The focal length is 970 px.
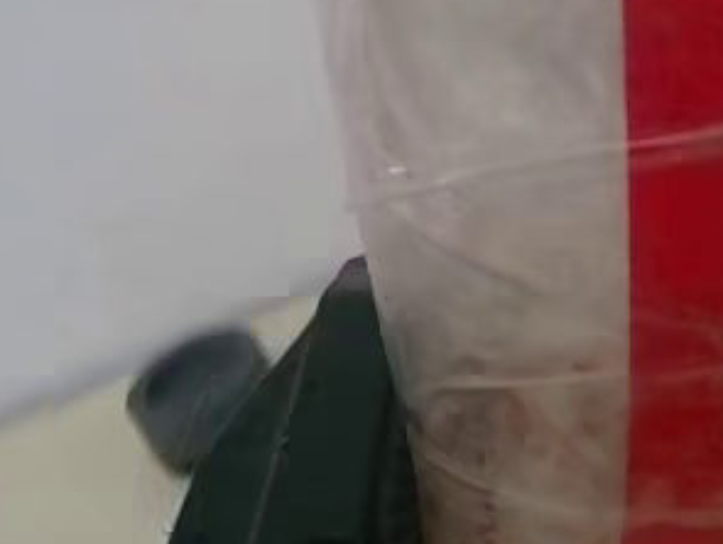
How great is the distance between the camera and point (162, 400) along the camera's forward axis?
0.487 meters

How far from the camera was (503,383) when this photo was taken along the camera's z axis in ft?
0.206

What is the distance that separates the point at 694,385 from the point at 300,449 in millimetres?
25

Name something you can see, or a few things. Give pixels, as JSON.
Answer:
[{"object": "bottle", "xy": [721, 207]}]

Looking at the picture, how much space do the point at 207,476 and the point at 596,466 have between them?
2.5 cm

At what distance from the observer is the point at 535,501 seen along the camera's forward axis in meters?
0.065

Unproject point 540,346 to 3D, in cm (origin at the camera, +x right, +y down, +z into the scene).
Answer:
(1.1, 0.5, 6.0)

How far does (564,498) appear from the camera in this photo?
0.064 meters

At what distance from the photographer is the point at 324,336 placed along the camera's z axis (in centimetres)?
7.2

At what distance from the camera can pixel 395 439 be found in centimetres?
6.6

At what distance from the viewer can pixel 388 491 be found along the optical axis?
0.063 metres

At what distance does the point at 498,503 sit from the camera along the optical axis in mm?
67

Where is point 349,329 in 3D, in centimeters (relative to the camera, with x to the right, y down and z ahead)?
(-0.1, 0.4, 7.2)

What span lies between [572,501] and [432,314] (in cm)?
1.5
